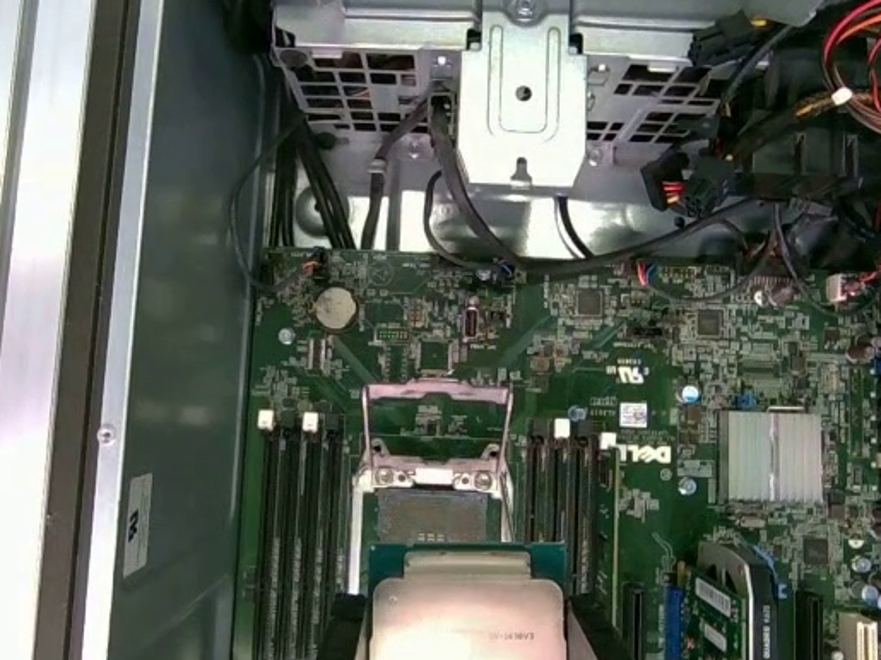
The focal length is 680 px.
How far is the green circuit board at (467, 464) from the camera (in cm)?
32.5
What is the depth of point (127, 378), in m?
0.179
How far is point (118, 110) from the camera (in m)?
0.185
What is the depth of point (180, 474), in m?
0.247
